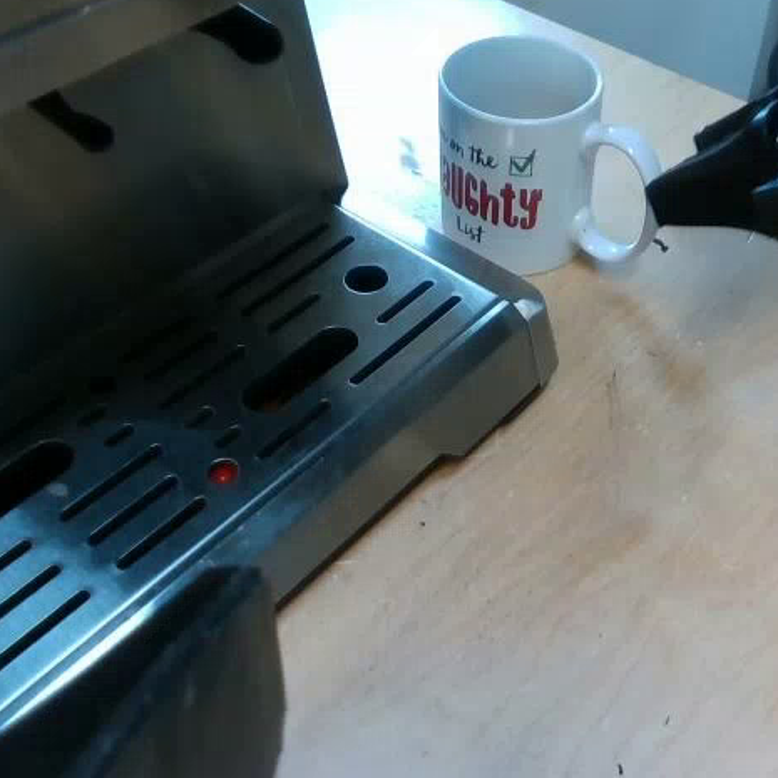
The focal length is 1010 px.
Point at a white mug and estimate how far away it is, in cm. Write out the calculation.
Location: (519, 143)
Endpoints: (547, 37), (547, 270)
Apparent size = 270 - 37 = 233 px
Actual size ≈ 11.7 cm
Distance = focal length × actual size / apparent size = 1010 × 11.7 / 233 = 50.7 cm
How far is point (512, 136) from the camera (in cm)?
46.9
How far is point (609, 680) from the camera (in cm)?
38.2
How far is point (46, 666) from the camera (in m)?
0.313
